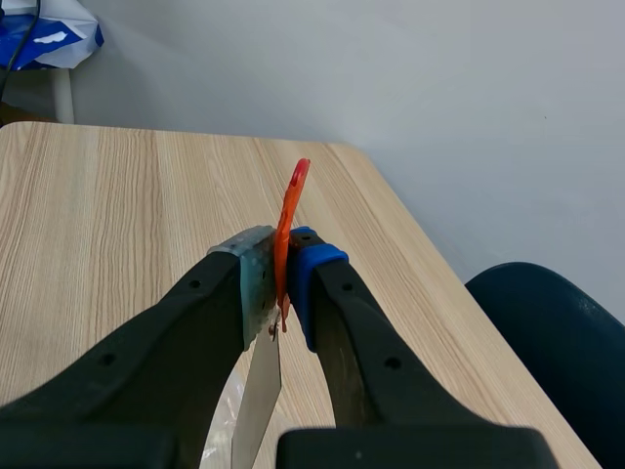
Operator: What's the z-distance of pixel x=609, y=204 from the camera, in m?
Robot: roughly 0.700 meters
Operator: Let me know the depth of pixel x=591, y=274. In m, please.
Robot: roughly 0.798 meters
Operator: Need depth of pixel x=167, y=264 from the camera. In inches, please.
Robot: roughly 16.9 inches
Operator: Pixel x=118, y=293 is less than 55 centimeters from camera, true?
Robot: yes
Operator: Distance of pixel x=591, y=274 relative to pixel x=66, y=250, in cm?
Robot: roughly 93.7 centimeters
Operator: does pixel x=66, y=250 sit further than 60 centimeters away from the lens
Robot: no
